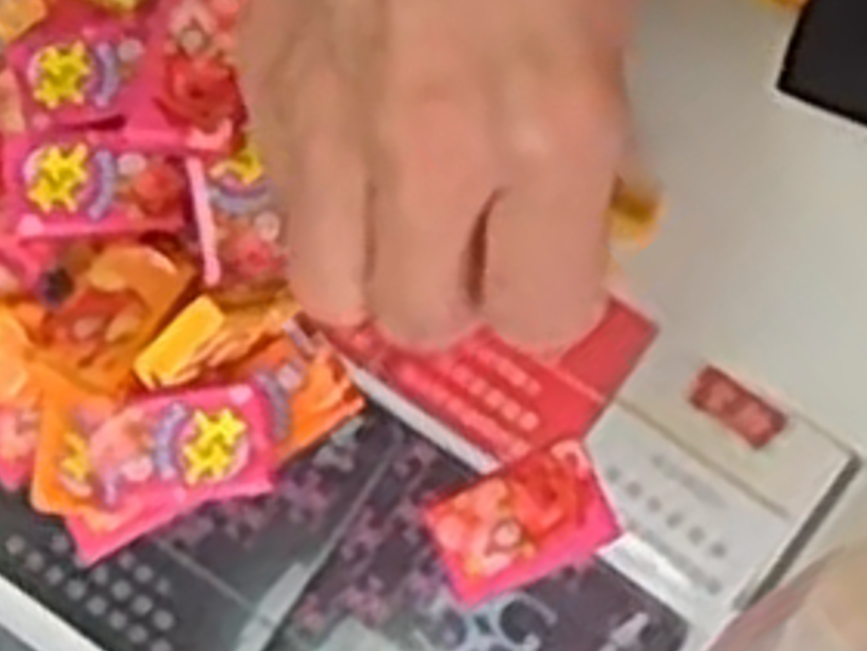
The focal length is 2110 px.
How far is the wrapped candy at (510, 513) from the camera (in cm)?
42.3
